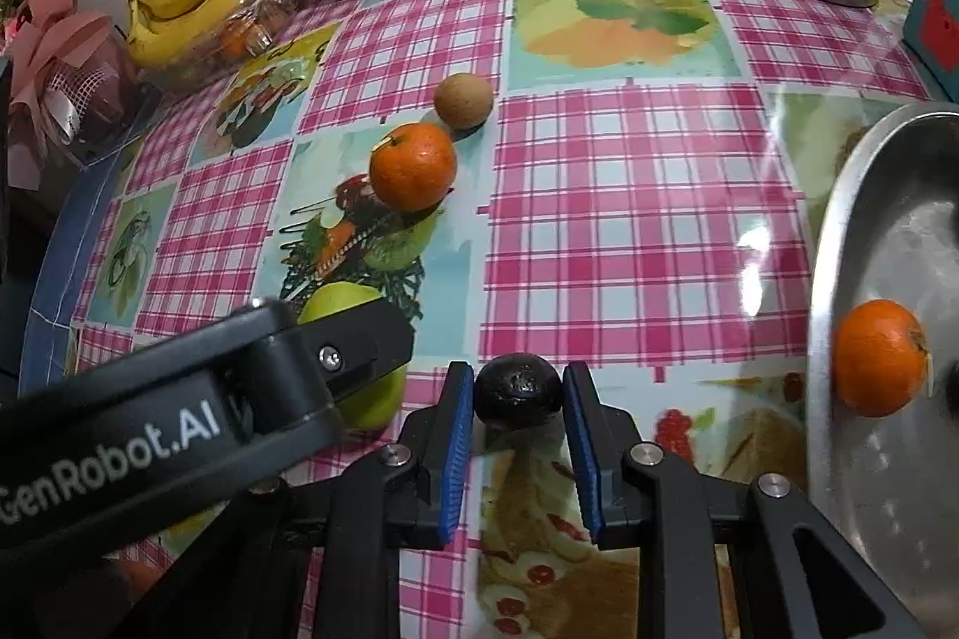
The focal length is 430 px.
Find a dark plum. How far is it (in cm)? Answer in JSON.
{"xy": [517, 389], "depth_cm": 11.0}
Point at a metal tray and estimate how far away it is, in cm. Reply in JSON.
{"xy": [865, 176], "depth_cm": 10.3}
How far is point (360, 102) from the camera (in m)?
0.214
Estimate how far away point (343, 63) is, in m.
0.236
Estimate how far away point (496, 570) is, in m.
0.116
